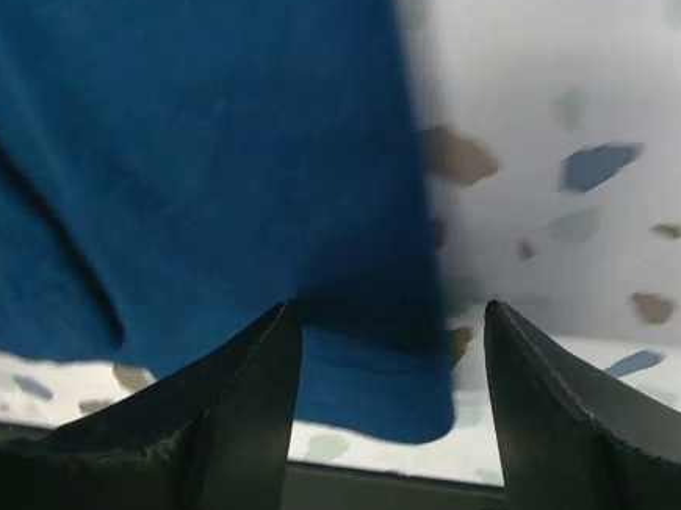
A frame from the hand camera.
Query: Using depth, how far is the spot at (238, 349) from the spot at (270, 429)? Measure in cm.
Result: 1.6 centimetres
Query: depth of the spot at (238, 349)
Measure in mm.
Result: 111 millimetres
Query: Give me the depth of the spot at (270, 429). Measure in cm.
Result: 11.4 centimetres
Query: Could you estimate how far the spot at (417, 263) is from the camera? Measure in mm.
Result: 141 millimetres
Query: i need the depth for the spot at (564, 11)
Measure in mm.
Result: 99 millimetres
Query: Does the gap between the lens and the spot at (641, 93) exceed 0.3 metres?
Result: no
